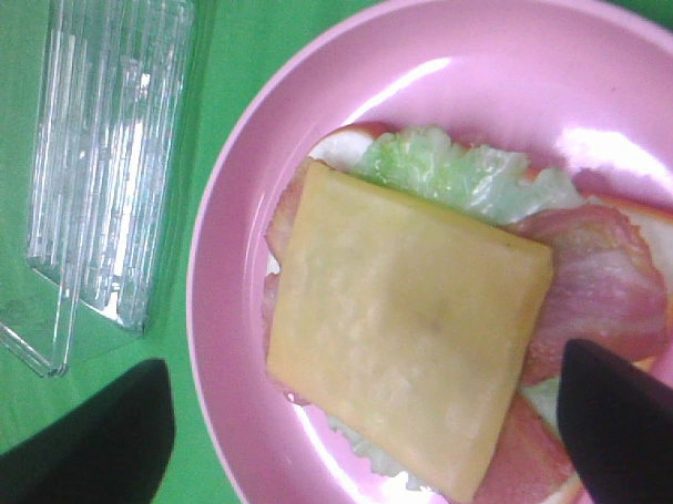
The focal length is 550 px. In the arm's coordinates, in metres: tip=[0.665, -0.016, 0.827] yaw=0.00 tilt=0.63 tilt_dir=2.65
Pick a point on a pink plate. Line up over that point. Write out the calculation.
Pink plate: at (578, 83)
Spot straight below the gripper: (448, 339)
Offset right in the picture ≈ 0.030 m
Offset up in the picture ≈ 0.075 m
Picture right, in the arm's axes = (cos(yaw), sin(yaw)) = (cos(0.00), sin(0.00)) = (1.000, 0.000)
Picture up, in the arm's axes = (-sin(yaw), cos(yaw)) = (0.000, 1.000)
Move = offset right × picture right + offset up × picture up = 0.030 × (1.000, 0.000) + 0.075 × (0.000, 1.000) = (0.030, 0.075) m
Target = tip + move = (0.665, -0.016) + (0.030, 0.075) = (0.695, 0.059) m
Length of the move = √(0.030² + 0.075²) = 0.081 m
Lined up before moving (within 0.02 m)? 0.081 ≥ 0.02, so no
